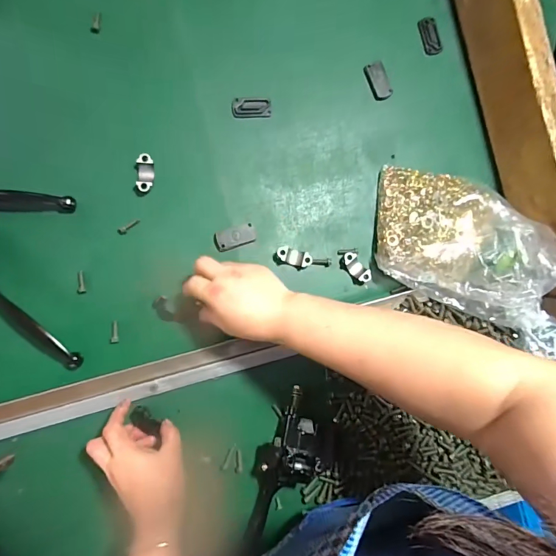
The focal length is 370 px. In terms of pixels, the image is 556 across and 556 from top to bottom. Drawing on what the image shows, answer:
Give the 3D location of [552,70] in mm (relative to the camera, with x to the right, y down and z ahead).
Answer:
(303, -229, 409)

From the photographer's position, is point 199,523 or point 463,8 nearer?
point 199,523

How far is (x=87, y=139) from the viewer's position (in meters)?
0.453

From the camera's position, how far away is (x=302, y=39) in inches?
20.16

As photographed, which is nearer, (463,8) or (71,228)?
(71,228)

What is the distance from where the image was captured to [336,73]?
0.509 m

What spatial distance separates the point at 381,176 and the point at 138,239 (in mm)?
318

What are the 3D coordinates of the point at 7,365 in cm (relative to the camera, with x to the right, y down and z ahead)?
(-31.3, 10.2, 42.9)

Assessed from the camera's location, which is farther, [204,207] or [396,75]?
[396,75]

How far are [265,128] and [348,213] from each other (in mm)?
154

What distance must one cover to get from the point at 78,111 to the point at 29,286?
0.220 m

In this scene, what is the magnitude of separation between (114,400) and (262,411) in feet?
0.584

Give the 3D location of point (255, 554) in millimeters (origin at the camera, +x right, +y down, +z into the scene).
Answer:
(-26, 319, 428)

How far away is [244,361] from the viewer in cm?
44.7

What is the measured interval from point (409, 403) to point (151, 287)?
31.2 centimetres

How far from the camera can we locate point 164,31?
0.475m

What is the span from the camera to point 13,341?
42.9 centimetres

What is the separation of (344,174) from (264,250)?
0.477ft

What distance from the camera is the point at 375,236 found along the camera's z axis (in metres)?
0.481

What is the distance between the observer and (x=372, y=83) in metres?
0.478

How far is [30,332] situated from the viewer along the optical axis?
426 mm
